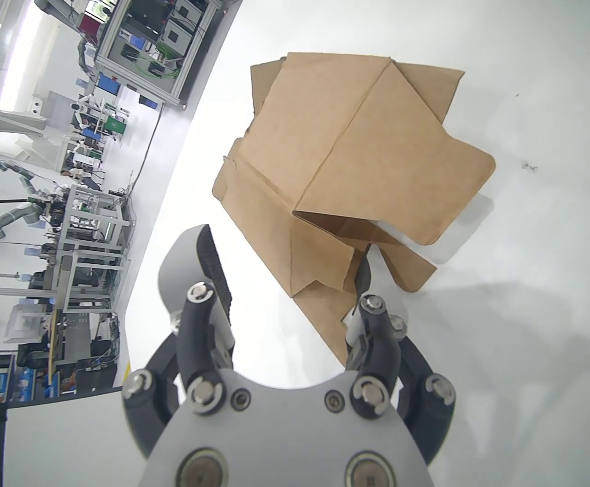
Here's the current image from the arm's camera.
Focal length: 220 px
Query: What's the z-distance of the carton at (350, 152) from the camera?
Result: 10.4 centimetres or so.
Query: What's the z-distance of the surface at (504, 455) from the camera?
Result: 7.9 centimetres or so.
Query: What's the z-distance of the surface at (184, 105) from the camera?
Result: 242.6 centimetres or so.
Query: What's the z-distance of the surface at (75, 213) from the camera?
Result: 272.7 centimetres or so.
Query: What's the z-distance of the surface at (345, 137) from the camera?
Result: 10.5 centimetres or so.
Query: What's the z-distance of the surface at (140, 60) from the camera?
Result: 208.3 centimetres or so.
